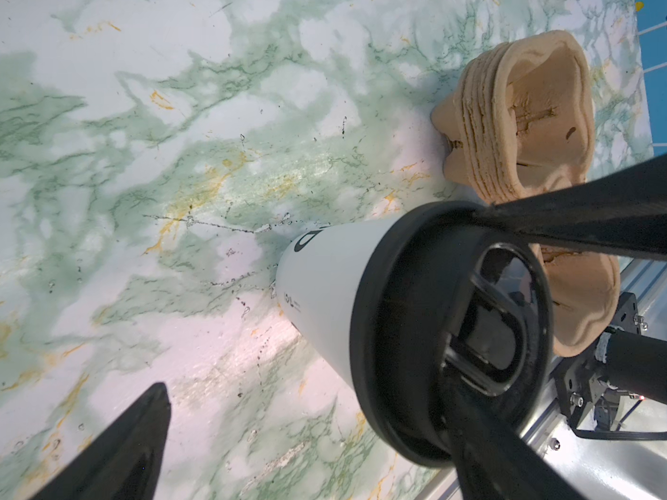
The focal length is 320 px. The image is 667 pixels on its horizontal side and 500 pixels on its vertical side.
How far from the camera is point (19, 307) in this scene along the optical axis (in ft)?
0.44

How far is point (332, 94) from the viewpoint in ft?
0.70

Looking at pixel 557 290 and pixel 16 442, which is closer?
pixel 16 442

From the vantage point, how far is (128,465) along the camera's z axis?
76mm

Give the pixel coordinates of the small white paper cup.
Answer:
[322,286]

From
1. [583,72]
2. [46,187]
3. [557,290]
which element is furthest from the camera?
[557,290]

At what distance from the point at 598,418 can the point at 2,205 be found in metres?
0.60

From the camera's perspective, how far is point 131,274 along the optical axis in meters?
0.16

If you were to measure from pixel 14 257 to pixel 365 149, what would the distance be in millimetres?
209

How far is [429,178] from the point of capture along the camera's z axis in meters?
0.27

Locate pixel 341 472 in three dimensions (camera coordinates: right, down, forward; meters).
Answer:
(0.004, 0.146, 0.243)

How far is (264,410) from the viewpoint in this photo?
20.6cm

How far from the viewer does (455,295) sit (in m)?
0.10

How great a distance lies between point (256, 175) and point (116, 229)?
0.265 ft

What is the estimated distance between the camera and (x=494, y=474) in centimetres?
8.1

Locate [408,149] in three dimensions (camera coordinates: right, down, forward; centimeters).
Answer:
(5.8, -7.6, 25.7)

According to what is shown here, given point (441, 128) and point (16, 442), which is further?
point (441, 128)

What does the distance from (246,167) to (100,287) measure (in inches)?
3.83
